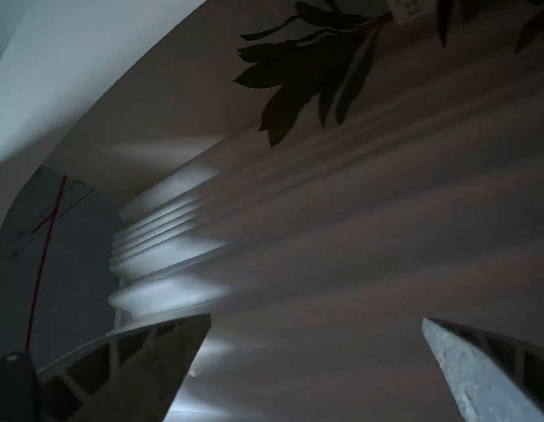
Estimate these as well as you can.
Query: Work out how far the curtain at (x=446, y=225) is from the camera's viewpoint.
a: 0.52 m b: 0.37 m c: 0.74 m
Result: c: 0.74 m
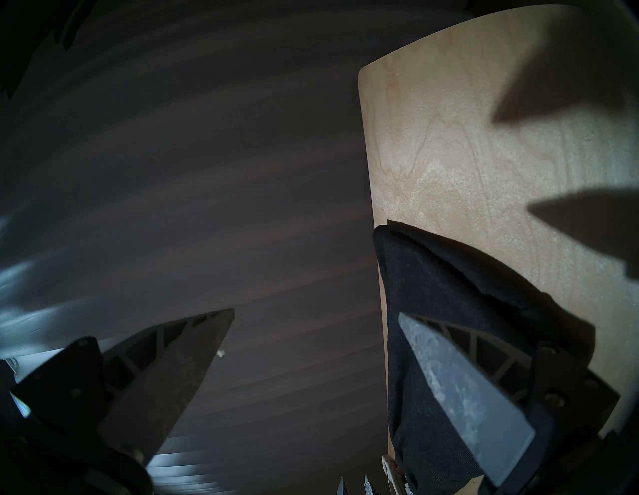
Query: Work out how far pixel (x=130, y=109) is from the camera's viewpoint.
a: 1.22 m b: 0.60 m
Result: b: 0.60 m
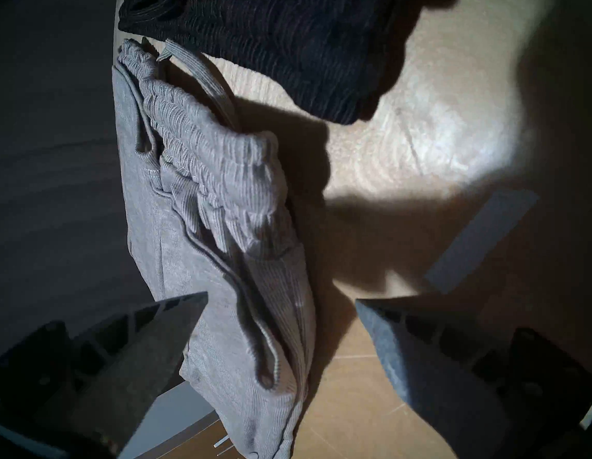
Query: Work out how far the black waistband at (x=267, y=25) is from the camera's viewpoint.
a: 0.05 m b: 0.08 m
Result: b: 0.08 m
